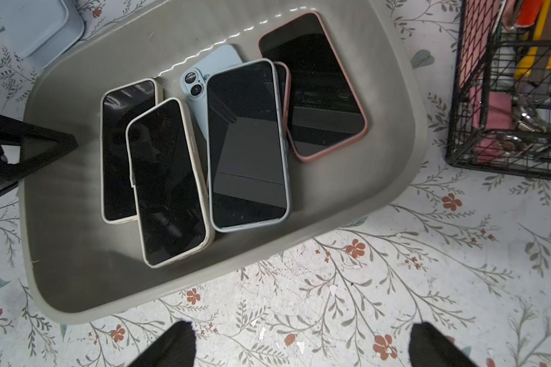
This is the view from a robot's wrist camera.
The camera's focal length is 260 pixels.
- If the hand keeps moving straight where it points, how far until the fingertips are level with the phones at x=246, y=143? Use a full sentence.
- Measured along the approach axis, the fingertips are short of the phones at x=246, y=143 by 17cm.
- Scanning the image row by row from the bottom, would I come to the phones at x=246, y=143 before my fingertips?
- No.
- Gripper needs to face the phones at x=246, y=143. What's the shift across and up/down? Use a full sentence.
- Depth aside, aligning with the phones at x=246, y=143 needs a move of 6cm to the left and 2cm up.
